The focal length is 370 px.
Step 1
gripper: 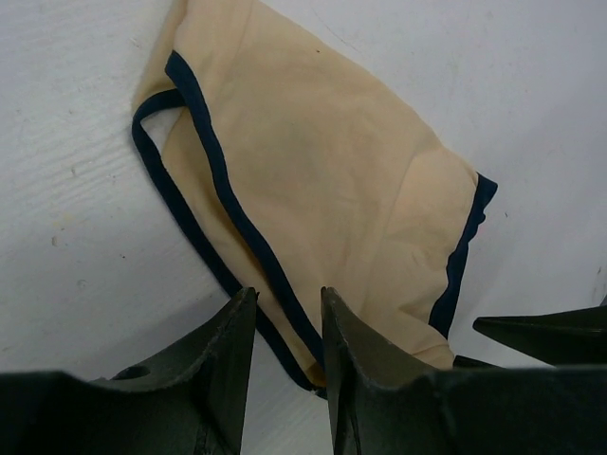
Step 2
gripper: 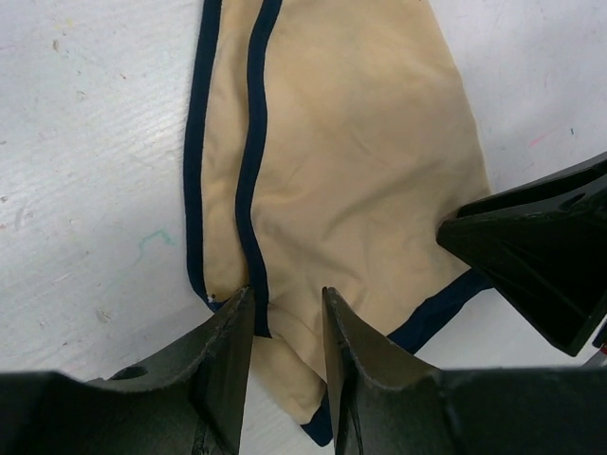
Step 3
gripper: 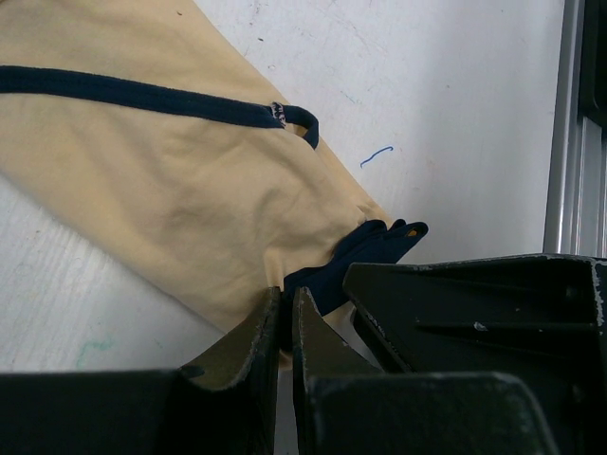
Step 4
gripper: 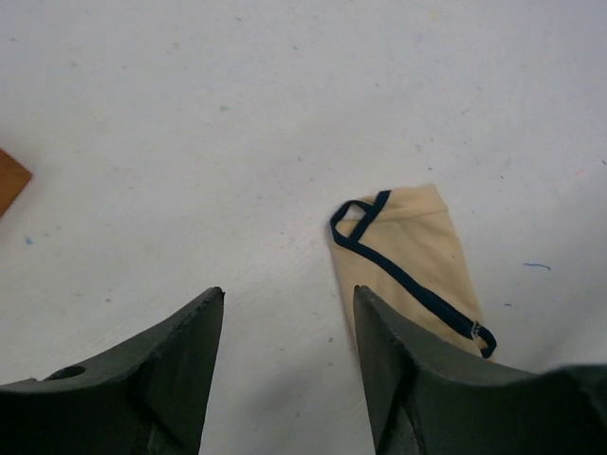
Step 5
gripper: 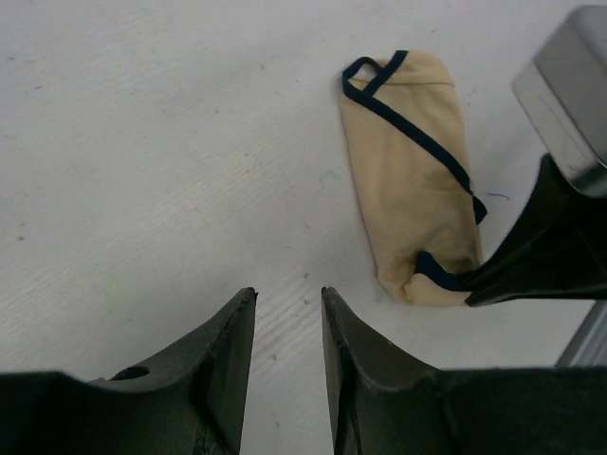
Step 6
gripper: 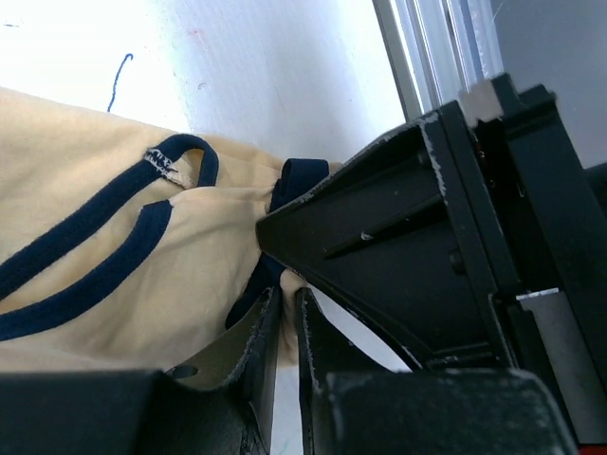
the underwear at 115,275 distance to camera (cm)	12
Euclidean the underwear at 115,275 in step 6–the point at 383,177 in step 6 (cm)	9
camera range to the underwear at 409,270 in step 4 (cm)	27
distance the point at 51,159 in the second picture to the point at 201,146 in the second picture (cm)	6
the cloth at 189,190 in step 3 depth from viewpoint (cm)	14
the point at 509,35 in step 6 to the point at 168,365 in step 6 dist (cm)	29
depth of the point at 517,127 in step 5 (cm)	32
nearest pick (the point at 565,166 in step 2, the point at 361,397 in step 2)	point at 361,397 in step 2
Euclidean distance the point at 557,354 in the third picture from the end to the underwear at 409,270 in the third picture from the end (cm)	13
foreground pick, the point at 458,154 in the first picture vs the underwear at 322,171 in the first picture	underwear at 322,171 in the first picture
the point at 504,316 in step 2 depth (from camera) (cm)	24
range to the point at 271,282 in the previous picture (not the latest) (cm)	21
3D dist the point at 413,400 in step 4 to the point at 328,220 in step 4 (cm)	20
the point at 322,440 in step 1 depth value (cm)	20
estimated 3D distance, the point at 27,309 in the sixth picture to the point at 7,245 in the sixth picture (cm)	2
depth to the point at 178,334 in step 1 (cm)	16
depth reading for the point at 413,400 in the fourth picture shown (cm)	7
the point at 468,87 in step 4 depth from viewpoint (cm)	33
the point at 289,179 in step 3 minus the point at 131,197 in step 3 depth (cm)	2
